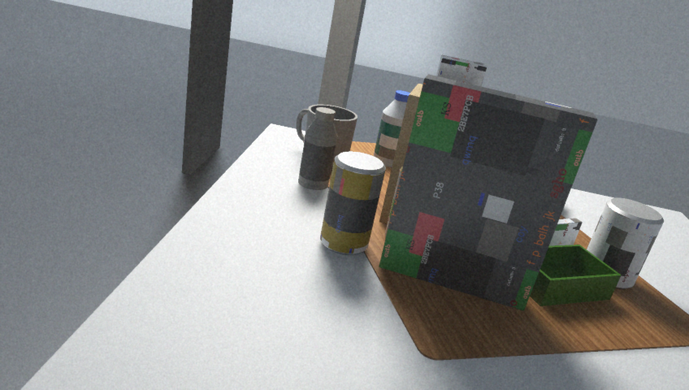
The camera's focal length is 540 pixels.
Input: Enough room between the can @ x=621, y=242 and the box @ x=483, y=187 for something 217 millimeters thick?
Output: Nope
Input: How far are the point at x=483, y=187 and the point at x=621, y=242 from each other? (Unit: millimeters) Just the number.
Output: 250
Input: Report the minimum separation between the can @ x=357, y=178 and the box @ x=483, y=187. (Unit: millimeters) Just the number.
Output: 23
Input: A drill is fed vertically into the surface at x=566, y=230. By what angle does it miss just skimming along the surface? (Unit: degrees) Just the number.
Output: 0
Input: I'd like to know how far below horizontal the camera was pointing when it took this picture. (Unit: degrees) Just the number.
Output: 24
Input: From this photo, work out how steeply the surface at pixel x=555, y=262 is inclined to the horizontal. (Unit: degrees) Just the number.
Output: 90
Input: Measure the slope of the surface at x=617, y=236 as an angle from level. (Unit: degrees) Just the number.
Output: 90
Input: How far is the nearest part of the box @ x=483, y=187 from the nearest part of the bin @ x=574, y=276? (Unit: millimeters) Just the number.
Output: 13
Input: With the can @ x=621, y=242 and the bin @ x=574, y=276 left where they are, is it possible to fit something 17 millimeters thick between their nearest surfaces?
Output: Nope
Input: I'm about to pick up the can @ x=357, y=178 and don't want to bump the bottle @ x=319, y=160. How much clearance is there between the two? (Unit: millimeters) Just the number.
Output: 134
